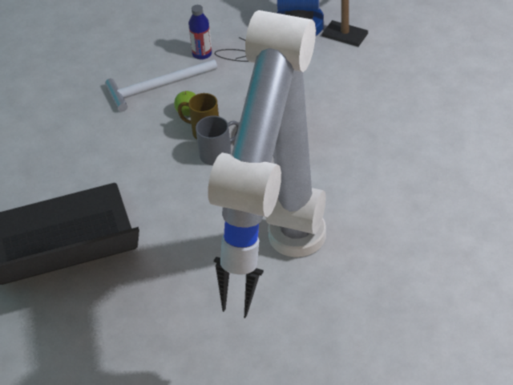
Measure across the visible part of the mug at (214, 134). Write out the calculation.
True size ≈ 11.6 cm
Opposite edges: (207, 163), (219, 117)
Apparent size = √((219 − 207)² + (163 − 117)²) = 48 px
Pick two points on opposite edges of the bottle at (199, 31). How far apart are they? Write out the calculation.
True size ≈ 5.3 cm
Opposite edges: (189, 33), (209, 31)
Apparent size = √((209 − 189)² + (33 − 31)²) = 20 px
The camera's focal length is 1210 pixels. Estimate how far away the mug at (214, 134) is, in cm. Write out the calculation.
Distance = focal length × true size ÷ apparent size = 1210 × 11.6 ÷ 48 = 292.4 cm
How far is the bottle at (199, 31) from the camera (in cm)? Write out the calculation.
Distance = focal length × true size ÷ apparent size = 1210 × 5.3 ÷ 20 = 320.6 cm
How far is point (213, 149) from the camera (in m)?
2.944
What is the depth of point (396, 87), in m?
3.147
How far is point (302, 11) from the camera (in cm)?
326.1
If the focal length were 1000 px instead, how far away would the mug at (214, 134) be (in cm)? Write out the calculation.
Distance = focal length × true size ÷ apparent size = 1000 × 11.6 ÷ 48 = 241.7 cm
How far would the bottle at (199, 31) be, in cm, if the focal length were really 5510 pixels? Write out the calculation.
Distance = focal length × true size ÷ apparent size = 5510 × 5.3 ÷ 20 = 1460.2 cm
